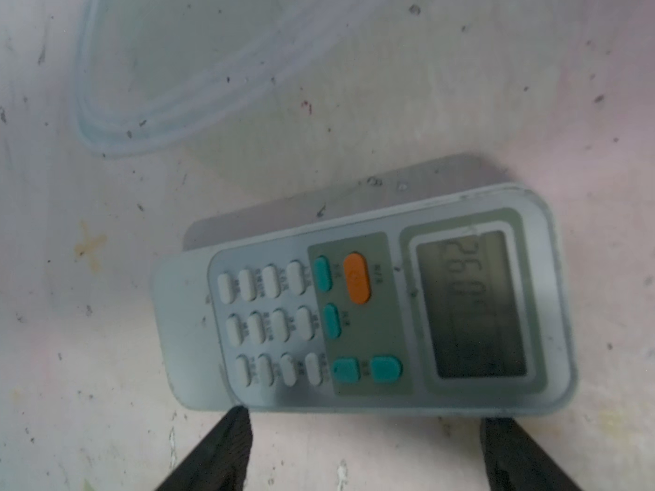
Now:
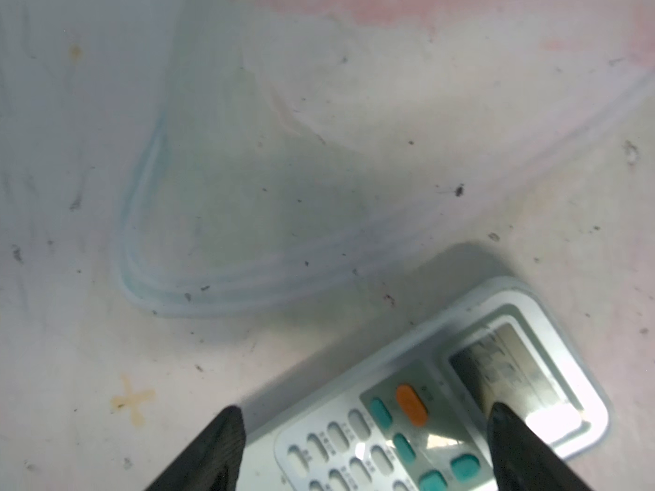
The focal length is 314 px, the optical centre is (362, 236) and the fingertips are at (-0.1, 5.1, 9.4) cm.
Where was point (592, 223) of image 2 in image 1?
out of view
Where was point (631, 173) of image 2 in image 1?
out of view
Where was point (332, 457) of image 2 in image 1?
[259, 298]
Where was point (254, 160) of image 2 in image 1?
out of view
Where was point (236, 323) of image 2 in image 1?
[169, 156]
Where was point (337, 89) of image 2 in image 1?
out of view
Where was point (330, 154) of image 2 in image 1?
out of view
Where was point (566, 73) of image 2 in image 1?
out of view
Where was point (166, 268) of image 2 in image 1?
[111, 108]
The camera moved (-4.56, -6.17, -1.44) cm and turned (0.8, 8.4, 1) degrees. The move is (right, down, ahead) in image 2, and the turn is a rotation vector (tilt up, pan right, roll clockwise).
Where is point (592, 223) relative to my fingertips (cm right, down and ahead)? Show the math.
Same point in image 1: out of view, so can't triangulate
Depth by eye ≈ 10.3 cm
Right of the camera = (x - centre x) × depth / focal length = (592 - 362) × 10.3 / 314 = 7.5 cm
Down from the camera = (y - centre y) × depth / focal length = (223 - 236) × 10.3 / 314 = -0.4 cm
From the fingertips = (right, down, depth) - fingertips = (7.5, -0.4, 10.3) - (-0.1, 5.1, 9.4) = (7.6, -5.5, 0.9) cm
Is that point where the fingertips would close? no
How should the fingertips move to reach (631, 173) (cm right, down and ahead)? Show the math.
Same point in image 1: out of view, so can't triangulate
Depth by eye ≈ 10.0 cm
Right of the camera = (x - centre x) × depth / focal length = (631 - 362) × 10.0 / 314 = 8.6 cm
Down from the camera = (y - centre y) × depth / focal length = (173 - 236) × 10.0 / 314 = -2.0 cm
From the fingertips = (right, down, depth) - fingertips = (8.6, -2.0, 10.0) - (-0.1, 5.1, 9.4) = (8.7, -7.1, 0.6) cm
Is that point where the fingertips would close? no
